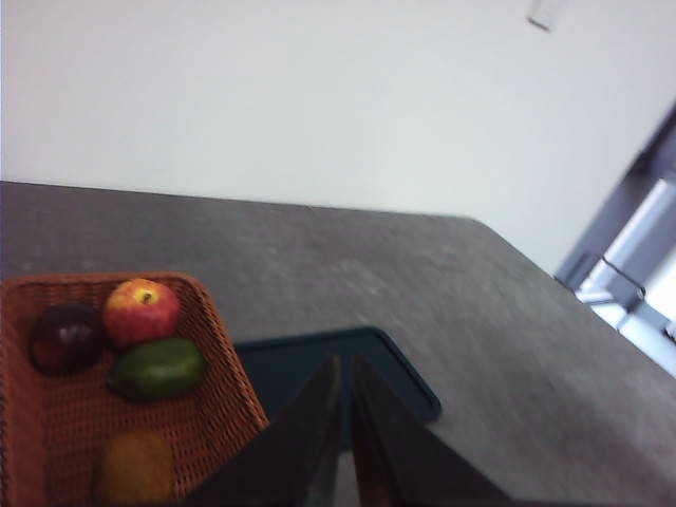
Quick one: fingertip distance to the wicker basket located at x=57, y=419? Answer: 391 millimeters.
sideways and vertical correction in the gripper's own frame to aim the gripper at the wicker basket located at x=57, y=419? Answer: 245 millimeters left, 203 millimeters down.
